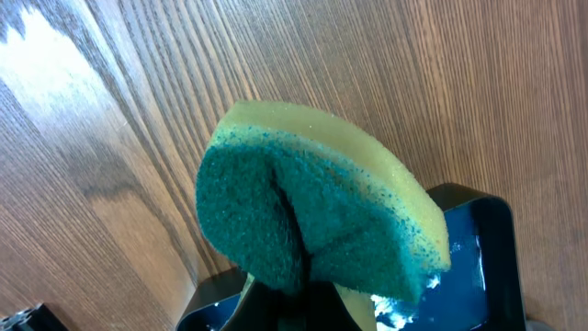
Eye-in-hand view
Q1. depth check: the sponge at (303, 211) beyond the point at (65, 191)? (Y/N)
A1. N.

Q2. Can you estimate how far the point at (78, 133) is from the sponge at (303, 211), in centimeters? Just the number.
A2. 20.7

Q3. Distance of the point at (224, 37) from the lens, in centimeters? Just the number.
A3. 19.7

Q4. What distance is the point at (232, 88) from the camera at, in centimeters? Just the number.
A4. 20.9

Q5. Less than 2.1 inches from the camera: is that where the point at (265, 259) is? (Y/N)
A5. N.

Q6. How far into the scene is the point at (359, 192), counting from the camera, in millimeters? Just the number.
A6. 69

